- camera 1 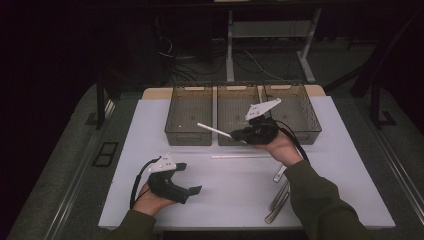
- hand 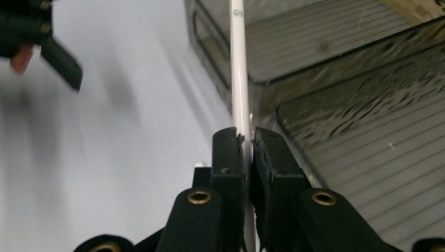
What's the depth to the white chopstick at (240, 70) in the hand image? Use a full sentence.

The white chopstick at (240, 70) in the hand image appears at a camera distance of 111mm.

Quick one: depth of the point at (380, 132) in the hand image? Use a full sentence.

The camera sees the point at (380, 132) in the hand image at a depth of 253mm.

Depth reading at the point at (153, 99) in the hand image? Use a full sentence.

The point at (153, 99) in the hand image sits 285mm from the camera.

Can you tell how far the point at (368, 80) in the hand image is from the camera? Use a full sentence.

The point at (368, 80) in the hand image is at a depth of 233mm.

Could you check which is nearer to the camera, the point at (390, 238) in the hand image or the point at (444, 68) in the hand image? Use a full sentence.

The nearer to the camera, of the point at (390, 238) in the hand image and the point at (444, 68) in the hand image, is the point at (390, 238) in the hand image.

